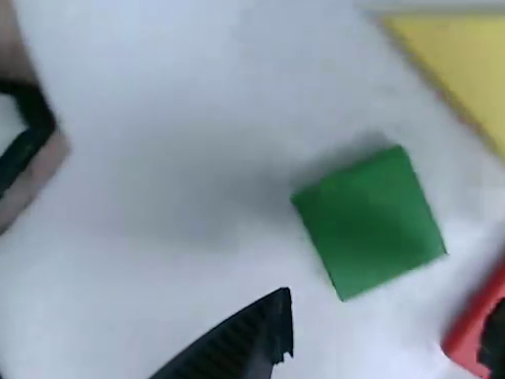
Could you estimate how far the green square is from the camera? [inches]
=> Looks like 5.3 inches.
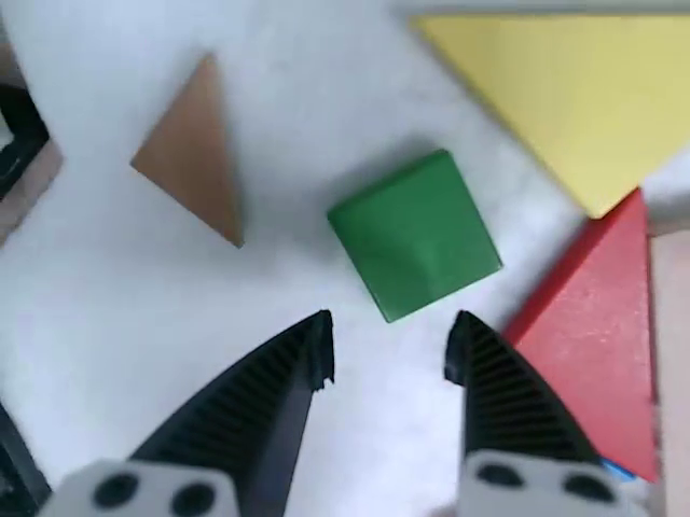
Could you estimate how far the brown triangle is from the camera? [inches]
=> Looks like 4.7 inches.
